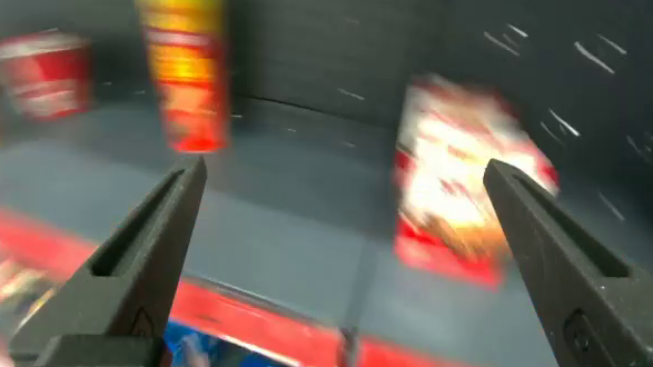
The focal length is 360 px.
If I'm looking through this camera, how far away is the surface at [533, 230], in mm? About 96 mm
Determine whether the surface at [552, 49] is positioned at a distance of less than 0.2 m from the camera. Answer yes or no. No
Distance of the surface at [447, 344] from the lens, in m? About 0.318 m
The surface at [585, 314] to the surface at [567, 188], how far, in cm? About 54.7 cm
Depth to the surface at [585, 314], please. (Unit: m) About 0.077 m
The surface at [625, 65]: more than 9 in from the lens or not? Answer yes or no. Yes
